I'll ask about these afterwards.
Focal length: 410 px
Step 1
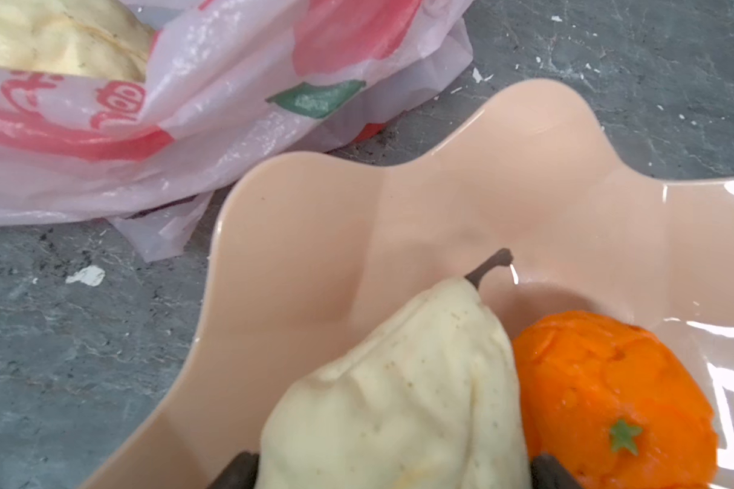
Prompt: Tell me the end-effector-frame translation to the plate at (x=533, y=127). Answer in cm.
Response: right by 4.8, up by 5.7, forward by 7.7

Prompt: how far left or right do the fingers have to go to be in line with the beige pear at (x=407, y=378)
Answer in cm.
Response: right by 0.3

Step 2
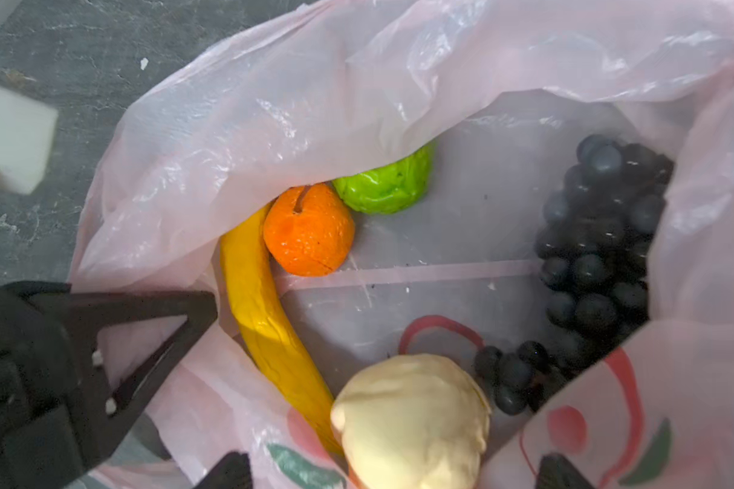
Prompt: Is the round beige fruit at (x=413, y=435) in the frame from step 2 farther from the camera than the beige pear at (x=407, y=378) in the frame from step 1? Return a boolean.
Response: True

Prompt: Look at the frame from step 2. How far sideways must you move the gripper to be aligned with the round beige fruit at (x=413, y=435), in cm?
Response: right by 0.9

